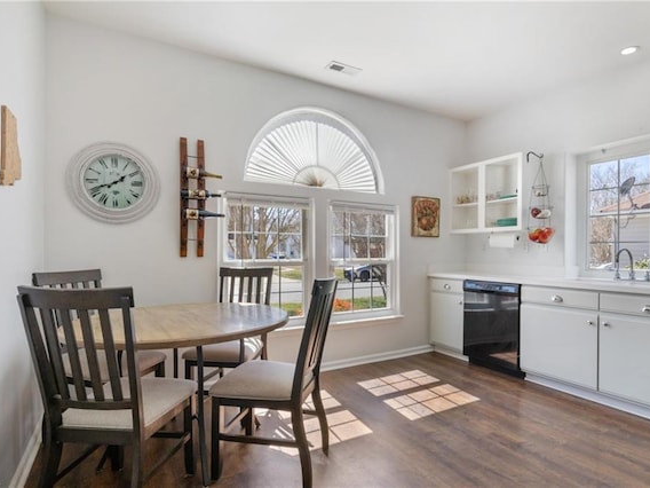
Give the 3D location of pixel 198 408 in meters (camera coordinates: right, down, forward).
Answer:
(-0.65, 0.85, 1.94)

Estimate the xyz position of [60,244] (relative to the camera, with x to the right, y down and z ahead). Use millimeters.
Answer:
(-1792, 3, 2543)

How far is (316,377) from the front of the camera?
6.86 feet

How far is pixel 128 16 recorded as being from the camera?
254 centimetres

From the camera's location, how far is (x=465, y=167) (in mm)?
4210

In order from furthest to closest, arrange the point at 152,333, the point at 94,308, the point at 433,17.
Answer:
1. the point at 433,17
2. the point at 152,333
3. the point at 94,308

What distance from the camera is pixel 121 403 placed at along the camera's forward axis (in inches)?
56.7

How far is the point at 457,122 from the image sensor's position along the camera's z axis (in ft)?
14.8

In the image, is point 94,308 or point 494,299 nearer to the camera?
point 94,308

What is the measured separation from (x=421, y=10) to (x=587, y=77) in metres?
1.97

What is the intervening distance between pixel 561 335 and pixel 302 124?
287cm

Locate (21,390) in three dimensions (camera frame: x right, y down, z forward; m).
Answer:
(-1.64, 0.79, 2.03)

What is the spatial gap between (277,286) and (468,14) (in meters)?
2.53

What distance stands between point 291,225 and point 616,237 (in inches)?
114

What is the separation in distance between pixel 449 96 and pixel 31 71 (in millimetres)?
3442

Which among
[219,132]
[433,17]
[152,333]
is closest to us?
[152,333]

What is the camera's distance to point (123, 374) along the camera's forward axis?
2.23 m

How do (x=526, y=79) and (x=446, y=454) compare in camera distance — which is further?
(x=526, y=79)

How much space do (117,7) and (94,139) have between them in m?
0.87

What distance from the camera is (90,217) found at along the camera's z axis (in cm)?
263

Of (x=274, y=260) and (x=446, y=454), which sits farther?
(x=274, y=260)

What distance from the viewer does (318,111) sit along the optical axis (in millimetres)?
3598

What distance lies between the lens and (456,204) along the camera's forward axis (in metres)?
4.39
